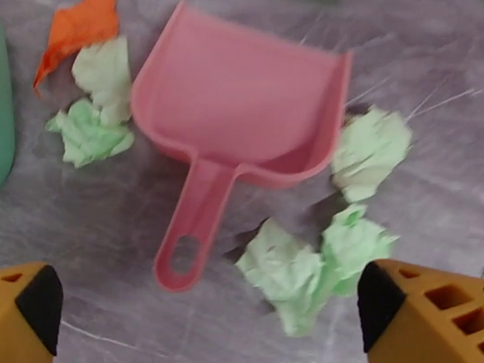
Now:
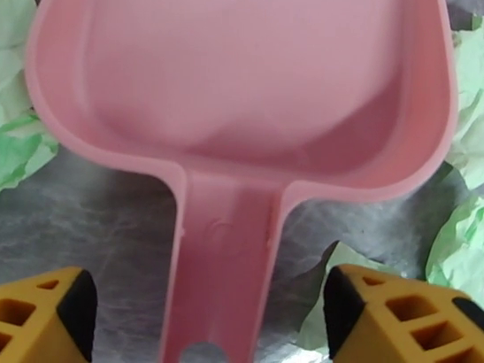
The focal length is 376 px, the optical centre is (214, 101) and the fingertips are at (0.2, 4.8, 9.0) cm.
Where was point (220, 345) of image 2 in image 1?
[196, 234]
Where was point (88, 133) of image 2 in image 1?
[153, 135]
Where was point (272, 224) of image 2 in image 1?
[229, 181]
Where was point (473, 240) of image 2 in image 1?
[353, 233]
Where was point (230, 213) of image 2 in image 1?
[213, 178]
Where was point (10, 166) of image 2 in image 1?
[102, 148]
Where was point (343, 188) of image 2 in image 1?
[265, 170]
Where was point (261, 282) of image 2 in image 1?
[219, 206]
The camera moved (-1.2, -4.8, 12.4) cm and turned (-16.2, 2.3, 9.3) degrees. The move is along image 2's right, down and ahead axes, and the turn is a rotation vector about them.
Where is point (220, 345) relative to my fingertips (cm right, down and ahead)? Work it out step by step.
In image 1: (196, 234)
Lens distortion: too large to triangulate
Depth ≈ 8.2 cm
Right of the camera ≈ 0.2 cm
Down from the camera ≈ 6.4 cm
Offset = (right, down, depth) - fingertips = (0.2, 6.4, 8.2) - (0.2, 4.8, 9.0) = (0.0, 1.6, -0.8) cm
Between the fingers? maybe
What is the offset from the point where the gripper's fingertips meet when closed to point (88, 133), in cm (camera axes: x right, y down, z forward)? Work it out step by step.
In image 1: (153, 135)
Lens distortion: small
With the camera's turn undone = (153, 135) rotated by (16.2, -2.3, -9.3) degrees = (134, 39)
Shift in y = 39 - 133 = -94 px
Pixels from centre = 39 - 101 = -62 px
Depth = (focal length × move down - pixels from centre × move ahead) / shift = (376 × (-4.8) - (-62) × 12.4) / (-94) = (-1804.8 - (-768.8)) / (-94) = -1036 / (-94) = 11.0 cm
Right of the camera ≈ -3.9 cm
Down from the camera ≈ 1.0 cm
Offset = (right, down, depth) - fingertips = (-3.9, 1.0, 11.0) - (0.2, 4.8, 9.0) = (-4.1, -3.8, 2.0) cm
Between the fingers? no
